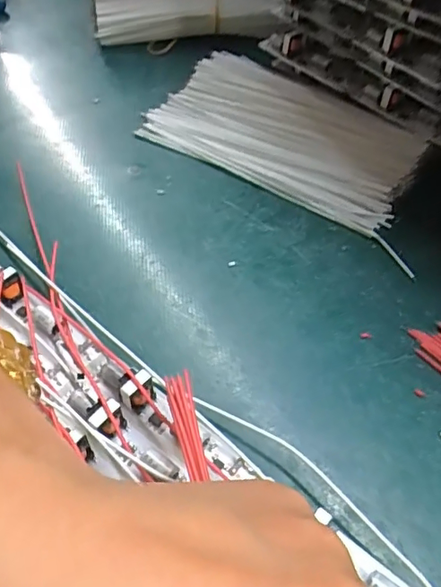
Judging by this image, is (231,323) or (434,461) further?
(231,323)

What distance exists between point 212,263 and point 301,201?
0.06m

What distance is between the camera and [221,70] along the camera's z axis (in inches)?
12.16

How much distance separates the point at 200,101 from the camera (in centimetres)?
30.2

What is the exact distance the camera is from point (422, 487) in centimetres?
17.7

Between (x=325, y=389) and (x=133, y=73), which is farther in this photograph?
(x=133, y=73)

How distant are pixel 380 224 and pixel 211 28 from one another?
176 millimetres

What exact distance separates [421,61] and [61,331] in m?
0.21

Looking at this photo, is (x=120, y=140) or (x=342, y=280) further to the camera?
(x=120, y=140)

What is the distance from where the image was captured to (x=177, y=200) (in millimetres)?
259

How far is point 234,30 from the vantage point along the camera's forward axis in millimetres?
336

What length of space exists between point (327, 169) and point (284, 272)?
6.5 centimetres

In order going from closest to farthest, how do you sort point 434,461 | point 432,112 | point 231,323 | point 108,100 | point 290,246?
point 434,461 < point 231,323 < point 290,246 < point 432,112 < point 108,100

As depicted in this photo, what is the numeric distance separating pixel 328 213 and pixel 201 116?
0.319ft

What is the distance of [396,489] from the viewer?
0.577 ft

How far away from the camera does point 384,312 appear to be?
220mm

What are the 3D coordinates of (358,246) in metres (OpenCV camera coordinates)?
(0.063, -0.021, 0.243)

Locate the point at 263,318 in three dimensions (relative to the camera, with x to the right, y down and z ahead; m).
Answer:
(0.017, 0.010, 0.218)

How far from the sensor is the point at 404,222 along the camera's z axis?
0.25 m

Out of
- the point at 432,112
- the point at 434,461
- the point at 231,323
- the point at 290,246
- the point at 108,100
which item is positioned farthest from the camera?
the point at 108,100

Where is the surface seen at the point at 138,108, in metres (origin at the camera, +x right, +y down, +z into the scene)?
(-0.046, -0.104, 0.301)

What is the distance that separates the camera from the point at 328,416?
19.1 cm
